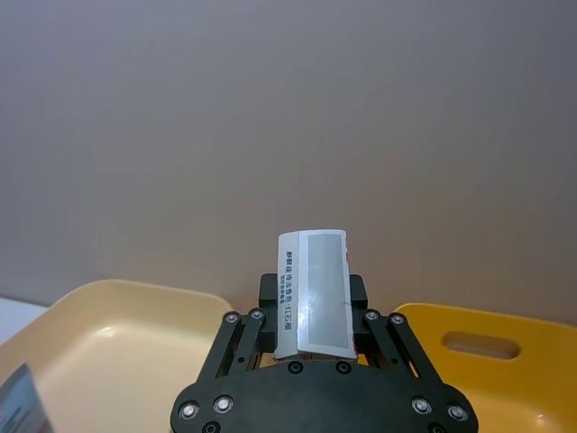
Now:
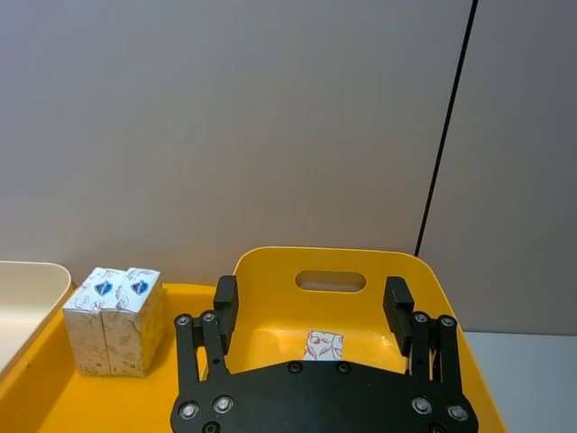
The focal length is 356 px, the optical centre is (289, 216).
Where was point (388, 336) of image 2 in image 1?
[547, 415]
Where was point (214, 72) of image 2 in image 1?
[394, 145]
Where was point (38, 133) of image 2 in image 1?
[229, 189]
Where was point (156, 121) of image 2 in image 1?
[333, 183]
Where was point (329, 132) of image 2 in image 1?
[500, 201]
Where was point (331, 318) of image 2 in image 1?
[475, 384]
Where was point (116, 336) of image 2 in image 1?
hidden
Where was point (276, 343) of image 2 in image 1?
hidden
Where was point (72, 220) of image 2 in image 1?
[240, 262]
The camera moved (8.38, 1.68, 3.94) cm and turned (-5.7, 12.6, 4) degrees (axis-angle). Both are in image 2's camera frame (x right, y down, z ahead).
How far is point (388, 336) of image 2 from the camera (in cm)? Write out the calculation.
Same point in image 1: (547, 415)
Lens distortion: small
With the camera's turn undone = (547, 415) rotated by (5.7, -12.6, -4) degrees = (444, 338)
Disparity in x = 444 - 388 = 56 px
Pixels from centre = 444 - 289 = 155 px
Depth = (focal length × move right - pixels from centre × move ahead) / disparity = (356 × 8.38 - 155 × 3.94) / 56 = (2983.28 - 610.7) / 56 = 2372.58 / 56 = 42.4 cm
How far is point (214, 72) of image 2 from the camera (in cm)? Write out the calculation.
Same point in image 1: (394, 145)
Lens distortion: small
With the camera's turn undone = (394, 145) rotated by (5.7, -12.6, -4) degrees = (308, 106)
Disparity in x = 308 - 214 = 94 px
Pixels from centre = 308 - 289 = 19 px
Depth = (focal length × move right - pixels from centre × move ahead) / disparity = (356 × 8.38 - 19 × 3.94) / 94 = (2983.28 - 74.86) / 94 = 2908.42 / 94 = 30.9 cm
